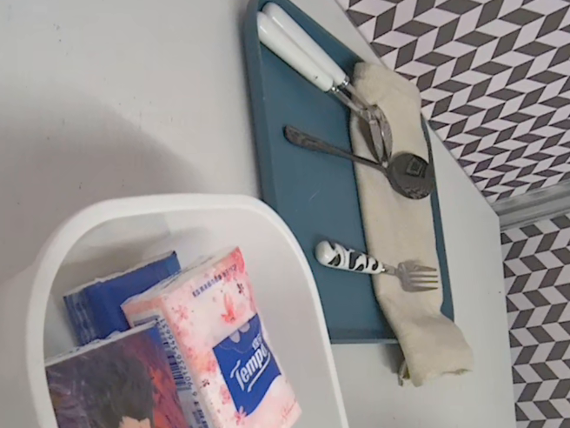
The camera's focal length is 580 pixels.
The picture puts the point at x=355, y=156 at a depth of 489 millimetres.
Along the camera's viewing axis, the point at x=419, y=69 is 686 millimetres out.
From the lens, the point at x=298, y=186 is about 421 millimetres away.
